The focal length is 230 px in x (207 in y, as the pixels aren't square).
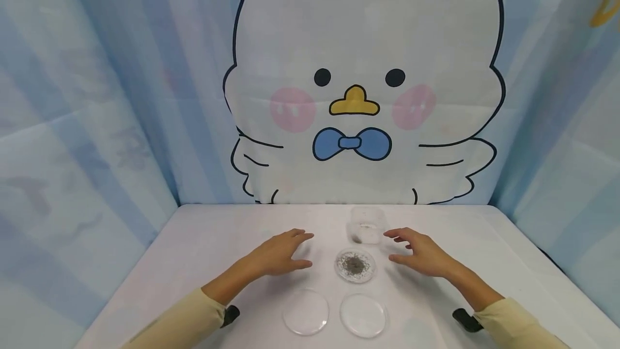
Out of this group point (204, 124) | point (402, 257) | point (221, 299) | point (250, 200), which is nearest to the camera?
point (221, 299)

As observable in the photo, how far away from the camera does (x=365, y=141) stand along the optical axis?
0.634m

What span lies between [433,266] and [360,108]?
41.1cm

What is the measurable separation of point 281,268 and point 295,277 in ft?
0.369

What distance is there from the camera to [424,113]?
585 mm

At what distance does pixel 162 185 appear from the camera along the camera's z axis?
67.4 centimetres

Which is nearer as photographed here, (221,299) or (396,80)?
(221,299)

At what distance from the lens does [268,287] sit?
1.648 ft

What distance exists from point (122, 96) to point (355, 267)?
0.675 m

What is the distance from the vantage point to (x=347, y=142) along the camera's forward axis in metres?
0.644

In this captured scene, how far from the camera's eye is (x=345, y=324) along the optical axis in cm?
44.7

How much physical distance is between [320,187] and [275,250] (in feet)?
0.980

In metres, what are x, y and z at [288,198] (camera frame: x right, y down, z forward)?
(-0.061, 0.078, 0.740)

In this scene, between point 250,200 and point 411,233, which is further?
point 250,200

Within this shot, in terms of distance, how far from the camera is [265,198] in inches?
29.12

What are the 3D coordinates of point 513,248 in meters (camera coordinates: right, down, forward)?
(0.535, 0.207, 0.611)

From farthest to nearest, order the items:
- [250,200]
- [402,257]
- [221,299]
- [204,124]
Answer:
[250,200] → [204,124] → [402,257] → [221,299]

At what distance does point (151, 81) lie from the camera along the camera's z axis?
52.0 cm

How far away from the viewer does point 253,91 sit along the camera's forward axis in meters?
0.557

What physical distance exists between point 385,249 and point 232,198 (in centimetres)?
46.0

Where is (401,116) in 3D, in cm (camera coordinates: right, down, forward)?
(22.7, -16.0, 57.2)

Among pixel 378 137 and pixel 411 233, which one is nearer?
pixel 411 233

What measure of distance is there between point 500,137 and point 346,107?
1.322 ft
